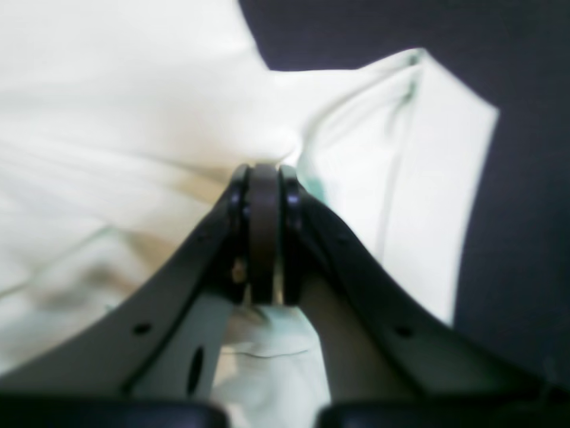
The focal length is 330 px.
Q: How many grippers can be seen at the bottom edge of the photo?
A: One
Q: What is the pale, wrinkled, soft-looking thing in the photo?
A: A piece of cloth
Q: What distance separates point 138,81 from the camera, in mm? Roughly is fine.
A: 136 mm
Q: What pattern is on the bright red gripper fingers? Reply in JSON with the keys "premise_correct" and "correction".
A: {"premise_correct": false, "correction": "The gripper fingers are black, not bright red."}
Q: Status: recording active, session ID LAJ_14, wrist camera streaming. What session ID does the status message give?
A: LAJ_14
